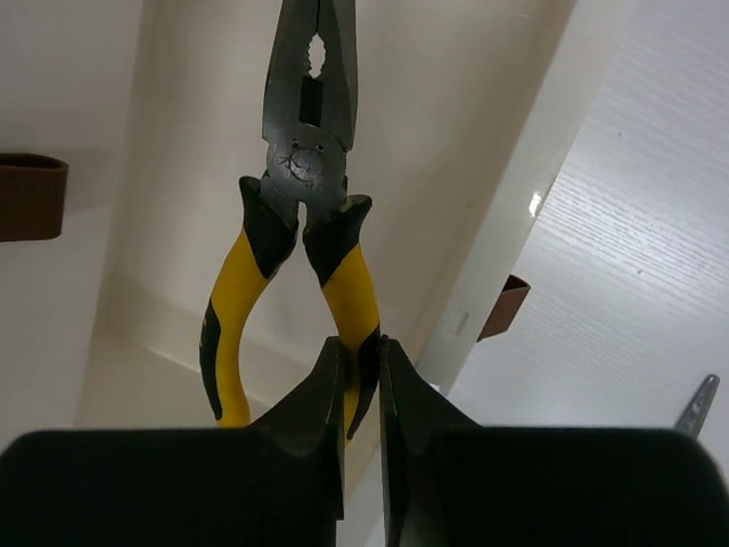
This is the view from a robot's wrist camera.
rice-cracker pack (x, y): Rice-cracker pack not visible.
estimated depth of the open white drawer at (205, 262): 225 millimetres.
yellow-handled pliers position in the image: (305, 165)
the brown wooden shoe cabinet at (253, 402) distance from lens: Not in the image.
